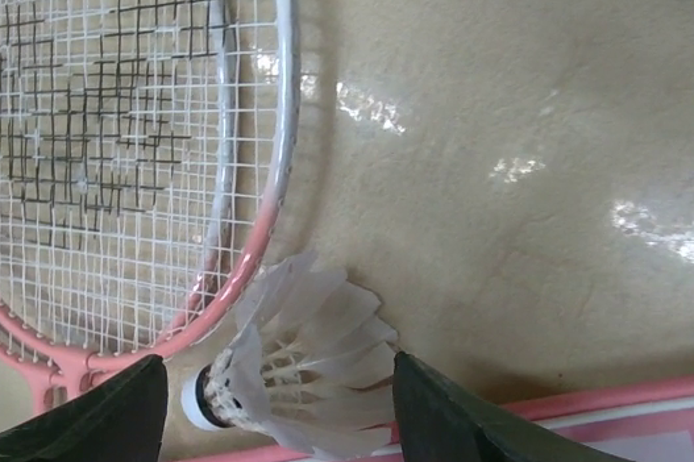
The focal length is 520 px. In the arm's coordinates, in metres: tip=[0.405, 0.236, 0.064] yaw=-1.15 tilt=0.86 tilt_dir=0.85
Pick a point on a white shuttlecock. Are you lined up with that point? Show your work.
White shuttlecock: pixel (300, 379)
Going straight down, the gripper lands at: (333, 338)
Gap right in the image ≈ -0.014 m
Gap up in the image ≈ -0.017 m
Image right, in the arm's axes = (cos(yaw), sin(yaw)) = (cos(-1.15), sin(-1.15)) = (0.408, -0.913)
Image up, in the arm's axes = (-sin(yaw), cos(yaw)) = (0.913, 0.408)
Move = gap right · image right + gap up · image up = -0.014 · (0.408, -0.913) + (-0.017) · (0.913, 0.408) = (-0.021, 0.006) m
New position = tip + move = (0.405, 0.236) + (-0.021, 0.006) = (0.384, 0.242) m
Distance to move = √((-0.021)² + 0.006²) = 0.022 m
Lined up (within 0.02 m)? 0.022 ≥ 0.02, so no
